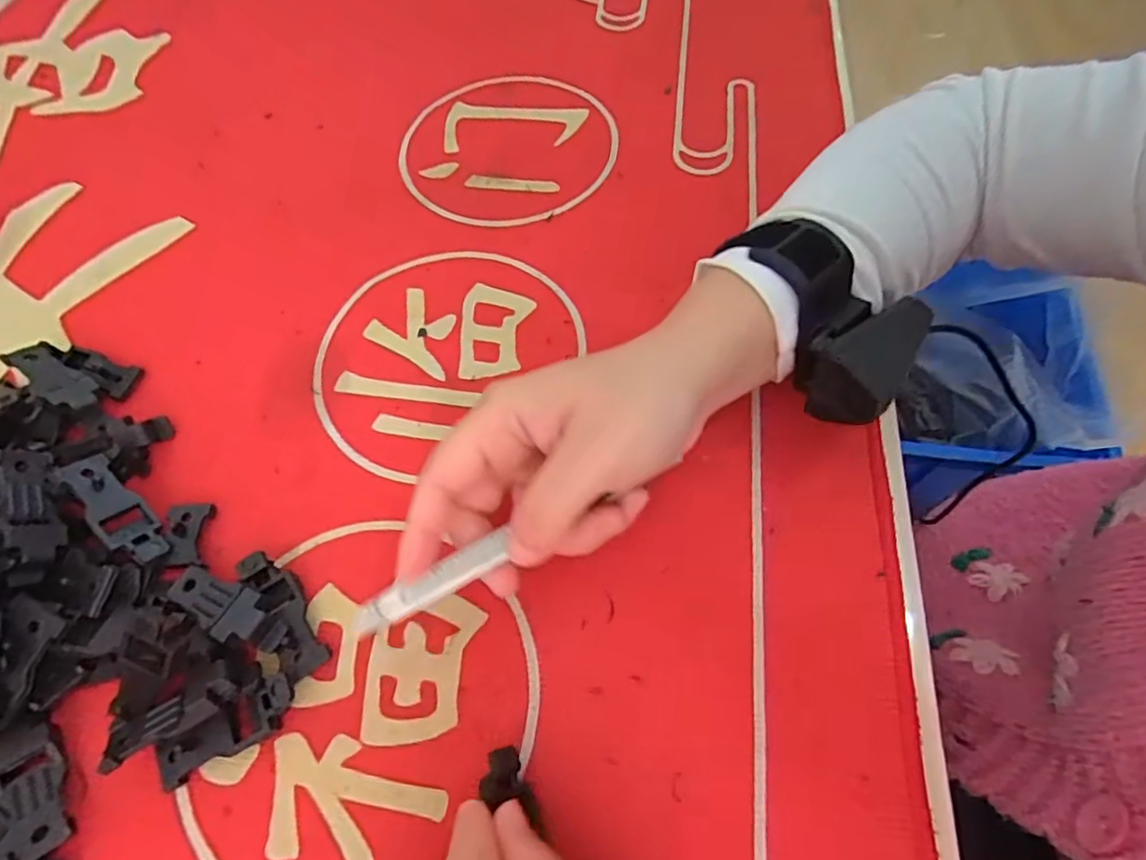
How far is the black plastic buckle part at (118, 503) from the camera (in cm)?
26.2
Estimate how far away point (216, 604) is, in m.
0.24
